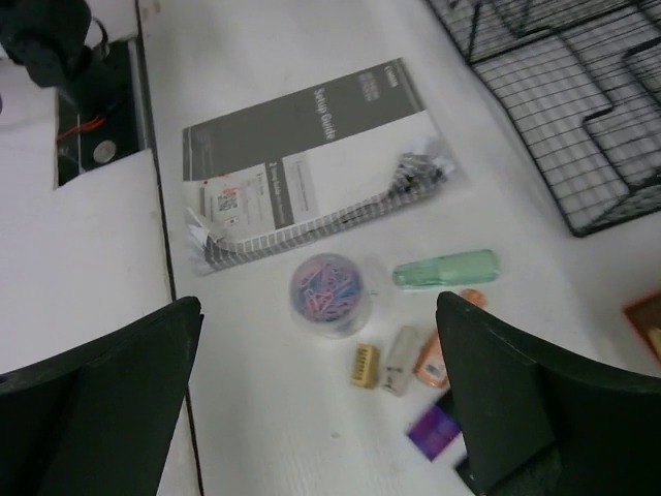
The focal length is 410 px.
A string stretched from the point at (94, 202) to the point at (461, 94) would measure 0.42 m.
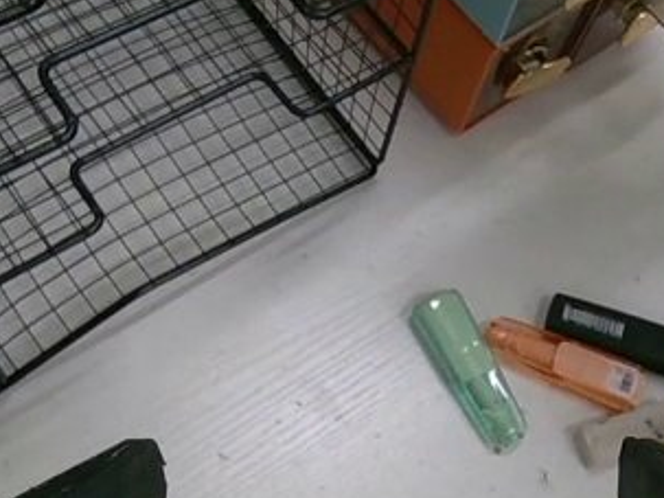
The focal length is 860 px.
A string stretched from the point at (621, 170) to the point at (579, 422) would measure 0.16 m.
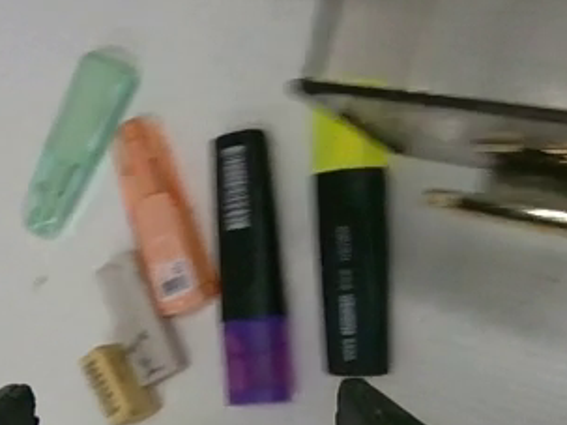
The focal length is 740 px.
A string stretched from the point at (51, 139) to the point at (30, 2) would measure 0.07 m.
